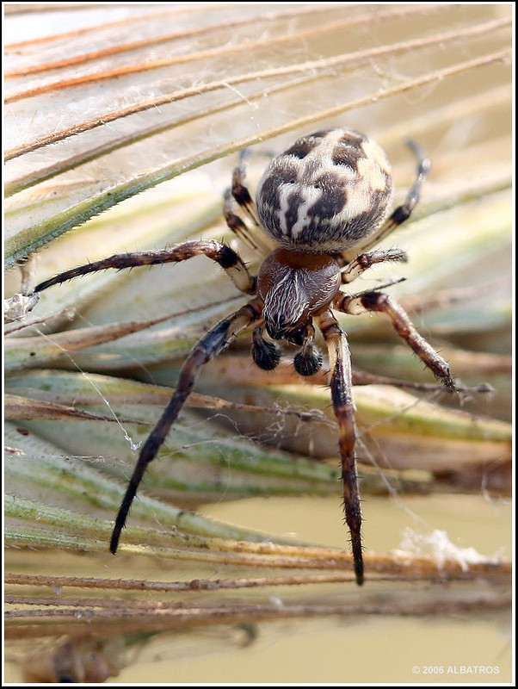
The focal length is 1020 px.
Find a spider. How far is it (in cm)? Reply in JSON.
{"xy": [297, 280], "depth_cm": 3.7}
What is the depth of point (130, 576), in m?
0.031
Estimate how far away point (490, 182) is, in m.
0.037
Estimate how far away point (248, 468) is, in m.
0.032
